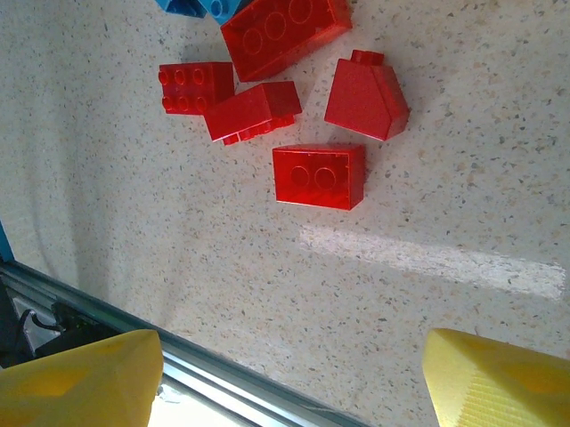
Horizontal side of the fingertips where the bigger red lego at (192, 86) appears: left
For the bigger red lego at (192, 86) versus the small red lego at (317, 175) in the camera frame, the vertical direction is up.
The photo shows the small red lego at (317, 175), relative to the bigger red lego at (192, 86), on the right.
